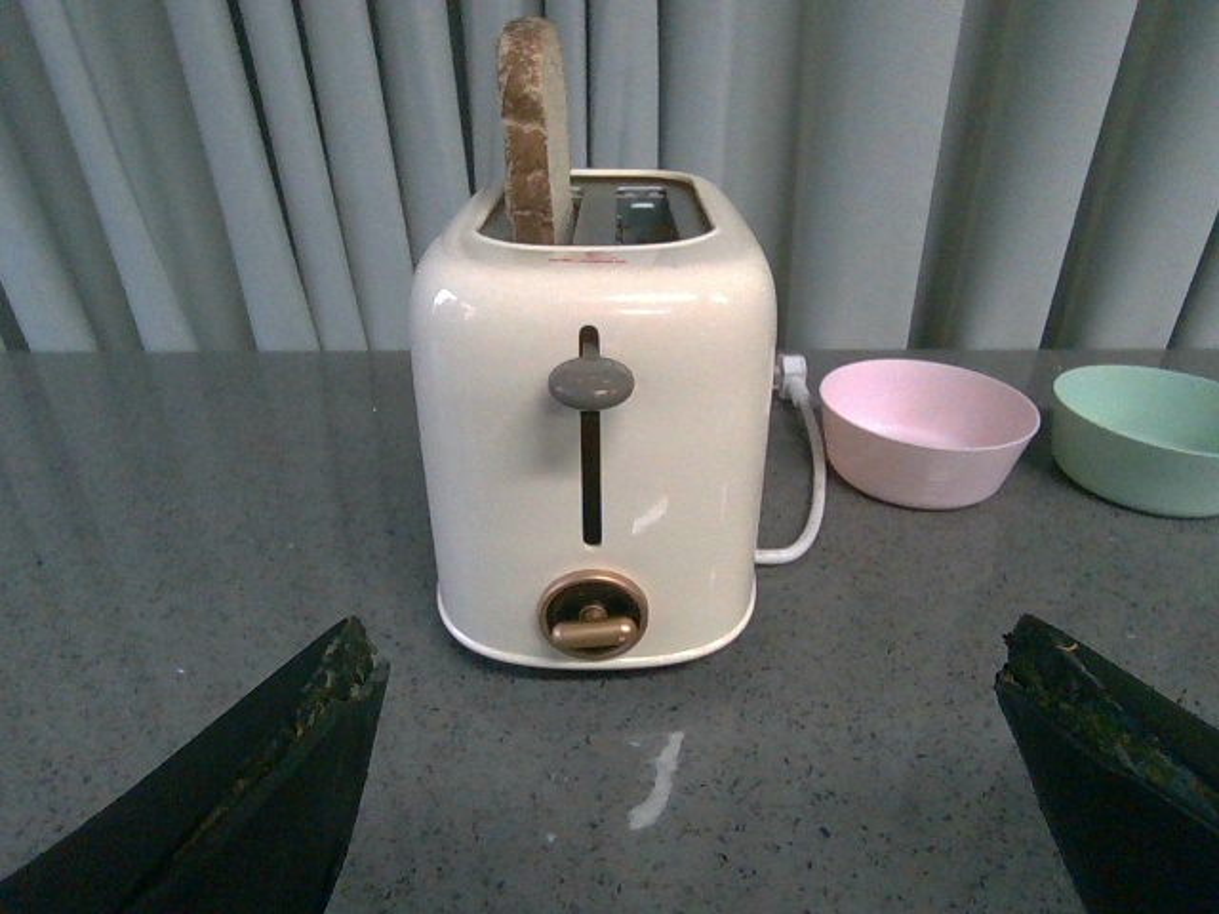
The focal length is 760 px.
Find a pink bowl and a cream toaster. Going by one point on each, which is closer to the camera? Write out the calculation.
Pink bowl: pixel (896, 414), depth ~ 48.4 cm
Cream toaster: pixel (595, 372), depth ~ 20.8 cm
Comparison: 20.8 < 48.4
Closer: cream toaster
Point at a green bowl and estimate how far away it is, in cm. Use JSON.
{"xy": [1149, 446], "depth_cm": 38.4}
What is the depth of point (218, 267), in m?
0.602
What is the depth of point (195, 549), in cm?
38.2
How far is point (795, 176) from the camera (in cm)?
58.4
